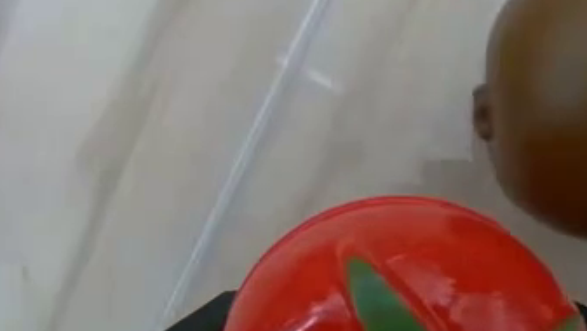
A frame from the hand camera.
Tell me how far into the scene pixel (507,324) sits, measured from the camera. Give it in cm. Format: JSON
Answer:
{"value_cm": 6.4}
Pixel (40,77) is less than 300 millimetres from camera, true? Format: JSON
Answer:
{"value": true}
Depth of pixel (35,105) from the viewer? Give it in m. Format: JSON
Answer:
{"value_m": 0.154}
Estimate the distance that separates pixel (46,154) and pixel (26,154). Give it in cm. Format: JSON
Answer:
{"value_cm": 0.6}
